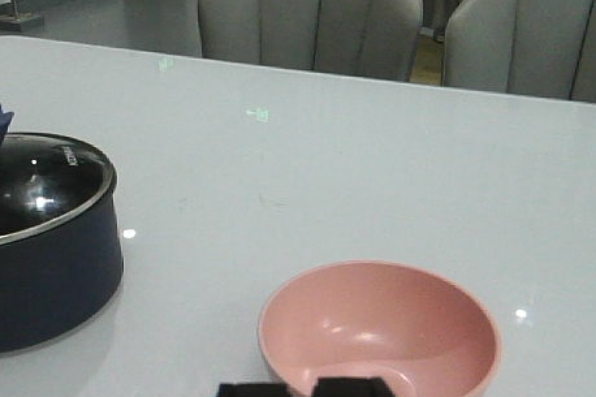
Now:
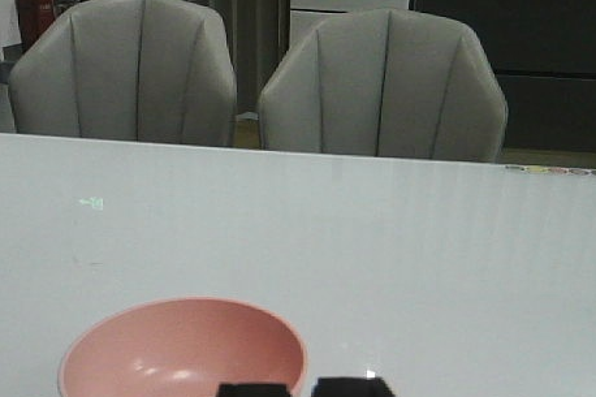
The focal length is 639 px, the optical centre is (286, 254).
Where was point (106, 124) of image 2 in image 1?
[284, 45]
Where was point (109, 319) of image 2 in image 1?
[302, 276]
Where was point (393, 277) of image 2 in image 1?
[591, 249]
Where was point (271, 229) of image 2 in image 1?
[455, 181]
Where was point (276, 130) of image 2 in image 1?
[461, 60]
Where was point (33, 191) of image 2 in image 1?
[221, 122]
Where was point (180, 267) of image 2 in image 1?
[360, 216]
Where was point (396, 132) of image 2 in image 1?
out of view
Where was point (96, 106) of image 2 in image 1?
[277, 26]
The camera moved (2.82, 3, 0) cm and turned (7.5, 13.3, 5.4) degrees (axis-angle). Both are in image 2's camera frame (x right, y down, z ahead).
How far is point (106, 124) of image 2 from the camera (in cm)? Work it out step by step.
Match in image 1: (284, 45)
Lens distortion: small
Without the rotation = (284, 45) rotated by (-7.5, -13.3, -5.4) degrees = (119, 138)
Parallax in y = 138 − 124 = 14 px
Pixels from centre = 138 − 254 = -116 px
Depth = (focal length × move down − pixels from centre × move ahead) / parallax = (639 × 3 − (-116) × 0) / 14 = (1917 − 0) / 14 = 1917 / 14 = 136.9 cm
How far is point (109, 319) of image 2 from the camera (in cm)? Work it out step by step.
Match in image 1: (302, 276)
Lens distortion: small
Without the rotation = (302, 276) rotated by (-7.5, -13.3, -5.4) degrees = (157, 368)
Parallax in y = 368 − 319 = 49 px
Pixels from centre = 368 − 254 = 114 px
Depth = (focal length × move down − pixels from centre × move ahead) / parallax = (639 × 3 − 114 × 0) / 49 = (1917 − 0) / 49 = 1917 / 49 = 39.1 cm
